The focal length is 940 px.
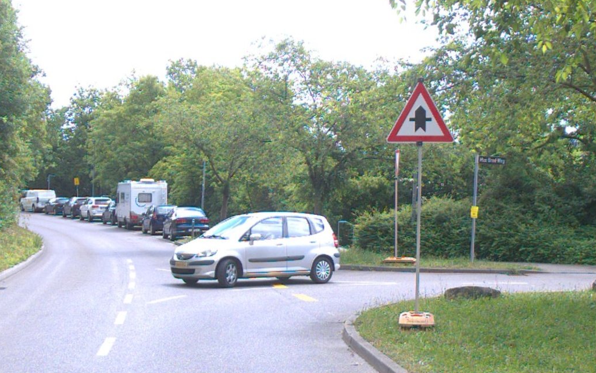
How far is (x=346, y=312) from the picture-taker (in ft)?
47.4

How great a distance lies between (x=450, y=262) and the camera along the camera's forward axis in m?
25.1

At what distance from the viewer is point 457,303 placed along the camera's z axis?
44.7 ft

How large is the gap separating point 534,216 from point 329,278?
33.9 feet

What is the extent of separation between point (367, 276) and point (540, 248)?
7.11m

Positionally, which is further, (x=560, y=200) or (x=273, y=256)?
(x=560, y=200)

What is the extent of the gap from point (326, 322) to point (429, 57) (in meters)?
3.83

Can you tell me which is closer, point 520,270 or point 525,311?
point 525,311

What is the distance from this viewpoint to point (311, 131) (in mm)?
25831

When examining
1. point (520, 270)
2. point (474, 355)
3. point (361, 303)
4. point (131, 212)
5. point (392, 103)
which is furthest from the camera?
point (131, 212)

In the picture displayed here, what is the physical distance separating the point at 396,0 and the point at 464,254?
2239cm

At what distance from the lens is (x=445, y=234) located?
96.5 feet

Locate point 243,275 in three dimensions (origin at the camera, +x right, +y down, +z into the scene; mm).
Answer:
(-1144, 1770, 19575)

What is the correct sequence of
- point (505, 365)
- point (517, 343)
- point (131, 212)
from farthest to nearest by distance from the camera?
point (131, 212) > point (517, 343) > point (505, 365)

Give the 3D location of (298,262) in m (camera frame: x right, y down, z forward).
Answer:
(0.00, 1.56, 20.21)

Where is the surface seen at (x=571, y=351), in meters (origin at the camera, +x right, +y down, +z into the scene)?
(2.90, 1.66, 9.97)

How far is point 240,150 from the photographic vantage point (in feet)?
91.3

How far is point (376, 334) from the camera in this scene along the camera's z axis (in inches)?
422

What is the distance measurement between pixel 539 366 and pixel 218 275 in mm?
10925

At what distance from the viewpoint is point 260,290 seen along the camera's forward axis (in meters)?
18.7

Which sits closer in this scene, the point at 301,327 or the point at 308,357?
the point at 308,357

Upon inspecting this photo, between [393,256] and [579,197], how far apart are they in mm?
6720

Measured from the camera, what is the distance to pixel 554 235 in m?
27.8
